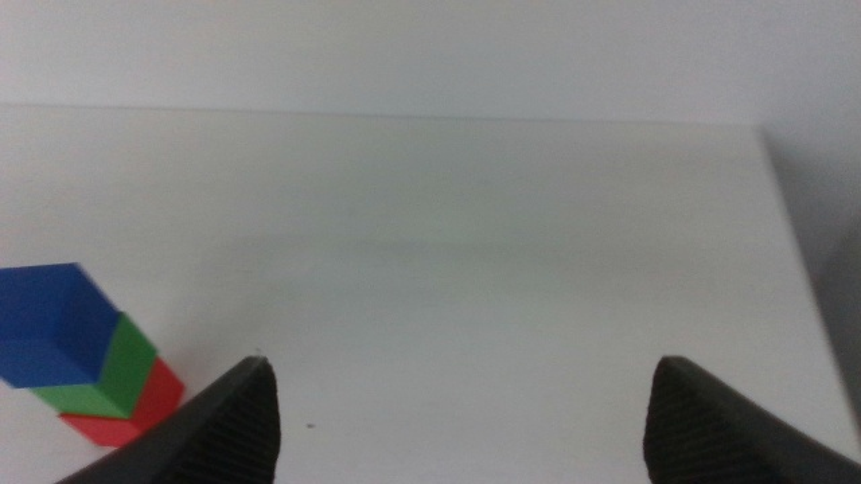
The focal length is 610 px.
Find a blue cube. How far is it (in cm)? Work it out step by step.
Position in the image: (58, 313)
Endpoints: (59, 265), (59, 385)
Size in the image = 385 - 265 = 120 px
True size: about 6.7 cm
Distance from the camera = focal length * true size / size in the image = 610 * 6.7 / 120 = 34.1 cm
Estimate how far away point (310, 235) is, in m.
0.543
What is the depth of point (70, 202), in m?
0.596
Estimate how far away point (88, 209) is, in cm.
58.7
